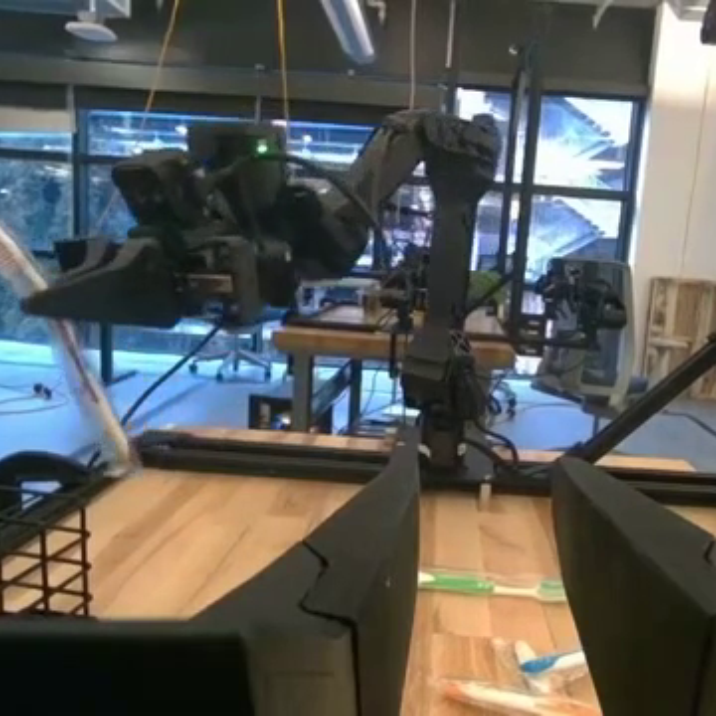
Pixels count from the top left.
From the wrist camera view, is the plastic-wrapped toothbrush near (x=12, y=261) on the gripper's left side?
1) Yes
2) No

1)

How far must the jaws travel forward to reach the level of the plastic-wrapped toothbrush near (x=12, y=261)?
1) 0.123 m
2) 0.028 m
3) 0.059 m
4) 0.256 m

4)

